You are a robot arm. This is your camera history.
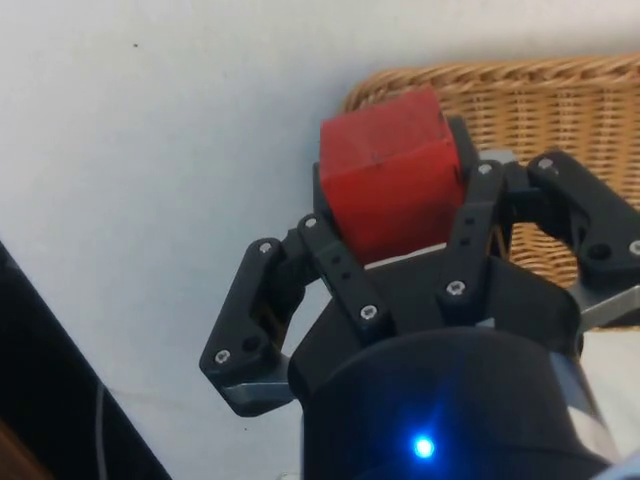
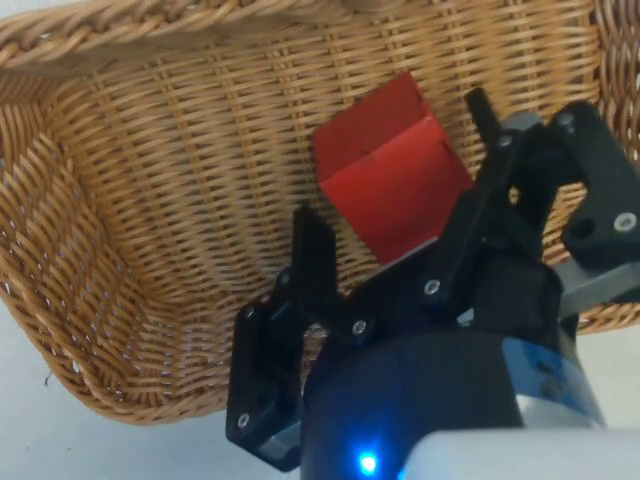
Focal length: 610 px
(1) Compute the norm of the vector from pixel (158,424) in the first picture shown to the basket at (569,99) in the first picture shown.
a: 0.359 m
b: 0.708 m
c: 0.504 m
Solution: c
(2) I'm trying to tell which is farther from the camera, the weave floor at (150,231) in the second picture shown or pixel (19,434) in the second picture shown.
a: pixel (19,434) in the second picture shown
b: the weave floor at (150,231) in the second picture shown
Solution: a
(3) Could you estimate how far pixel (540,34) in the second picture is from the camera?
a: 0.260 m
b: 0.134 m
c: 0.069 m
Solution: a
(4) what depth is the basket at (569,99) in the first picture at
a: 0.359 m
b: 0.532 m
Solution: a
